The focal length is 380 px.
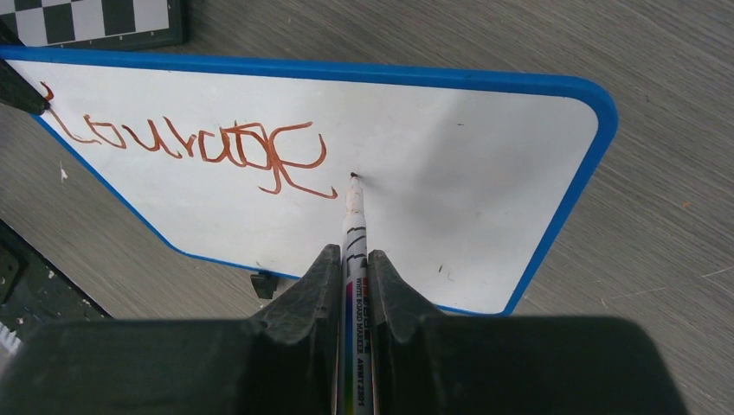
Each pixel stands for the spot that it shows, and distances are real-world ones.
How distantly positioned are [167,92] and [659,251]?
34.2cm

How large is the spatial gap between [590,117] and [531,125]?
0.019 m

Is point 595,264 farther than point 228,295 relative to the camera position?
No

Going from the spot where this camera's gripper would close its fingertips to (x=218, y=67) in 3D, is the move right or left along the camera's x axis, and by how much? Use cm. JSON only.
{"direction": "left", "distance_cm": 5.7}

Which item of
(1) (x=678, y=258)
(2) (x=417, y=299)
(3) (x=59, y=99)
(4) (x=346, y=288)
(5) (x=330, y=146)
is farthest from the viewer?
(1) (x=678, y=258)

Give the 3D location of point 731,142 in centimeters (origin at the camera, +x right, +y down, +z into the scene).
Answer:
(25.9, -4.9, 26.0)

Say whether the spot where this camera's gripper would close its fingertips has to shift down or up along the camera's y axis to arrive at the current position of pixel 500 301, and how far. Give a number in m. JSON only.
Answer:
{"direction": "down", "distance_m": 0.042}

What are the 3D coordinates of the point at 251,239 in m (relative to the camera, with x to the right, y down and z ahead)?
(-0.084, 0.021, 0.283)

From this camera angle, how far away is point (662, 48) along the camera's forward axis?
0.263 metres

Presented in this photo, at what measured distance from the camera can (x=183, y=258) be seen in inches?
15.01

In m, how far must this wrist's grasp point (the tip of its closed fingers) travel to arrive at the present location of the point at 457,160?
0.060

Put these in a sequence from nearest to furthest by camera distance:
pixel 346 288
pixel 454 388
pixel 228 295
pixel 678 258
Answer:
pixel 454 388, pixel 346 288, pixel 678 258, pixel 228 295

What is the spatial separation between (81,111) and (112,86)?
0.040 m

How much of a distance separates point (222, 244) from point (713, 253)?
372mm

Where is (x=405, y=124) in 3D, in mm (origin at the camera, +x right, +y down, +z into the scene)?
(17, -36, 152)

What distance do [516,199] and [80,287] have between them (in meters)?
0.471

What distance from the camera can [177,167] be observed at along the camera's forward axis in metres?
0.227

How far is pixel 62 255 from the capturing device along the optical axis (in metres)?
0.419

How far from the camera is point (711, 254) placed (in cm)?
27.0

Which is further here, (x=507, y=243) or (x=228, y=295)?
(x=228, y=295)

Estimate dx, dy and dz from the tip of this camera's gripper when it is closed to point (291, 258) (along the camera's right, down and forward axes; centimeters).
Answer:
(-5.2, 1.8, 14.2)

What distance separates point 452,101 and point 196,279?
1.097 ft

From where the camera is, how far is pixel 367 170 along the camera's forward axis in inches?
7.20

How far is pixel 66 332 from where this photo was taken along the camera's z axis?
34 mm

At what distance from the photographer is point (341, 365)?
0.335 feet

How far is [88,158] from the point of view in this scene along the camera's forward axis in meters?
0.244

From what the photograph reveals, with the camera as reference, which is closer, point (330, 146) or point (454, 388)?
point (454, 388)
